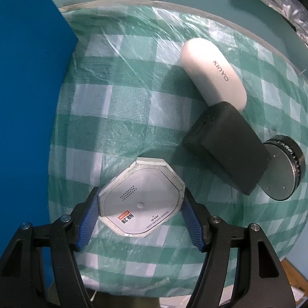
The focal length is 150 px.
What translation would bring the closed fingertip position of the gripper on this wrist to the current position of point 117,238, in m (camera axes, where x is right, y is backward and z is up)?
(-0.024, -0.001, -0.052)

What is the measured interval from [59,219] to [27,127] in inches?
2.73

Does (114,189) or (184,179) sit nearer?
(114,189)

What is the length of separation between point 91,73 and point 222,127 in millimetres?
117

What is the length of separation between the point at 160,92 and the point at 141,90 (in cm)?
1.6

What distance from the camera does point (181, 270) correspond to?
0.465 ft

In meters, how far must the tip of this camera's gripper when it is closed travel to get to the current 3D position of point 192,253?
0.101

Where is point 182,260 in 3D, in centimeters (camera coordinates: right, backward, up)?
(3.7, -13.9, -12.6)

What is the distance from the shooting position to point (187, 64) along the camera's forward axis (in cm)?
10.1

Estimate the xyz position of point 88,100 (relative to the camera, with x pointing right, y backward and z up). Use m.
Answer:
(-0.057, -0.113, 0.047)

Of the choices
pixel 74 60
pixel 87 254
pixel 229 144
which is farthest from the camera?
pixel 87 254

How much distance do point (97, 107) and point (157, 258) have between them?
170 mm

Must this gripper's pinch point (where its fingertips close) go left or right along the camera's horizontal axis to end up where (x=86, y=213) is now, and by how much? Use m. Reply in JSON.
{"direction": "left", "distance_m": 0.029}

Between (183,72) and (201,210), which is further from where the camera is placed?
(183,72)

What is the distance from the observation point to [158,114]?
0.120 meters

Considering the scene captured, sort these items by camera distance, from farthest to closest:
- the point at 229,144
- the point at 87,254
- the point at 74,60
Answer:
the point at 87,254, the point at 74,60, the point at 229,144

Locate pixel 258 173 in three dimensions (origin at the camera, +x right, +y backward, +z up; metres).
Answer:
(0.079, -0.090, -0.015)

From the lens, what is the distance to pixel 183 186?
10.6 cm

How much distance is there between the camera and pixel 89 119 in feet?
0.378

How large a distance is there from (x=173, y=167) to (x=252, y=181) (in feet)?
0.221

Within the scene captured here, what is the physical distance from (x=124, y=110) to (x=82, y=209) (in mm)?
83

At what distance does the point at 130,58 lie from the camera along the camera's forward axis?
0.366ft

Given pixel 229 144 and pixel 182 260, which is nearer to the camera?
pixel 229 144

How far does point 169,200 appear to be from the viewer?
0.105 meters

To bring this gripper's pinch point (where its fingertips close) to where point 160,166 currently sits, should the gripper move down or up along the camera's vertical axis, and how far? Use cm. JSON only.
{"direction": "up", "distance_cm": 2.7}

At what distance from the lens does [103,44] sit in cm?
10.7

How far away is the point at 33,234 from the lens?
0.052 m
